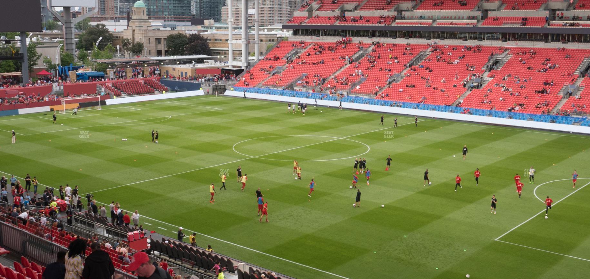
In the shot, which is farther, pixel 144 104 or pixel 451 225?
pixel 144 104

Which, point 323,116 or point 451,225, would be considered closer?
point 451,225

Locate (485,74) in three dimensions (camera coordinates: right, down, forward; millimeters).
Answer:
(21286, -7284, 67182)

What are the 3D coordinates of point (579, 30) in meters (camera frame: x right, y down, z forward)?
(30.33, -11.61, 64.11)

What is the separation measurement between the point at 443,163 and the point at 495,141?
10.2m

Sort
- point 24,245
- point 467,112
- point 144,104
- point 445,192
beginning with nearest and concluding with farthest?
point 24,245 < point 445,192 < point 467,112 < point 144,104

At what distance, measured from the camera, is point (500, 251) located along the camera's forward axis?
2537 centimetres

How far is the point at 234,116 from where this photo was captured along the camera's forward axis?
204ft

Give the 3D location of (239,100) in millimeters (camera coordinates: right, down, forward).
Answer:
(-7032, -4925, 76184)

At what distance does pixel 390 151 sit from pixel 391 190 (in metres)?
10.9

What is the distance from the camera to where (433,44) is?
77.0 metres

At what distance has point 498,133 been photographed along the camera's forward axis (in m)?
52.6

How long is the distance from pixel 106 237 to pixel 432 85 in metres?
50.0

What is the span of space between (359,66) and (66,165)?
4552cm

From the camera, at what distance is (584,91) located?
5830cm

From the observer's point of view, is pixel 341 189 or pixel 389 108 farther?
pixel 389 108

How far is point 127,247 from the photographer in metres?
23.1

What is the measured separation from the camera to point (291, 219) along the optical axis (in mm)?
29588

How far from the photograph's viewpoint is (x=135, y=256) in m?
8.96

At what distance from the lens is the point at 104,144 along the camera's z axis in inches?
1888

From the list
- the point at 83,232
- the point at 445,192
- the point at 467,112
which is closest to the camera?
the point at 83,232

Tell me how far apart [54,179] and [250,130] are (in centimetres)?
2047

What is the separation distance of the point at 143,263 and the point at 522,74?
62.6 meters
